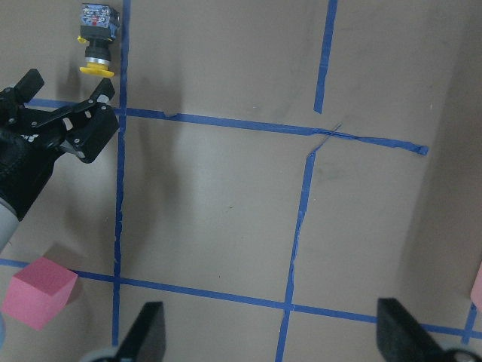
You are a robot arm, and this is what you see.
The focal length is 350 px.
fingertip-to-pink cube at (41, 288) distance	15.9 in
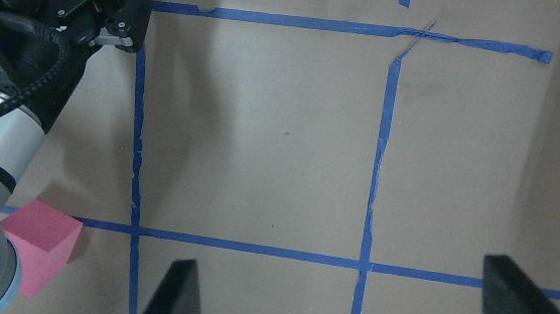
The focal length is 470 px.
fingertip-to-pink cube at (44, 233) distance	16.3 in
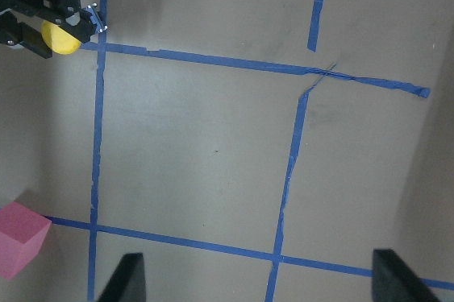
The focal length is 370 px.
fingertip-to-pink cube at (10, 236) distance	15.8 in
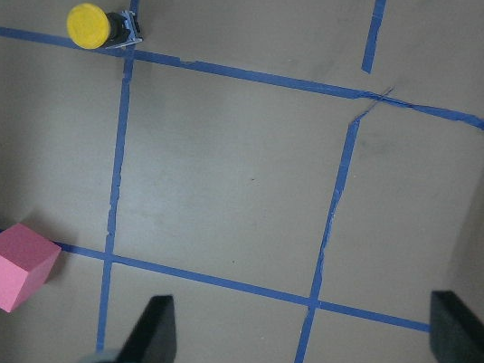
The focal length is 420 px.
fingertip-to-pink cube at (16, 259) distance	15.9 in
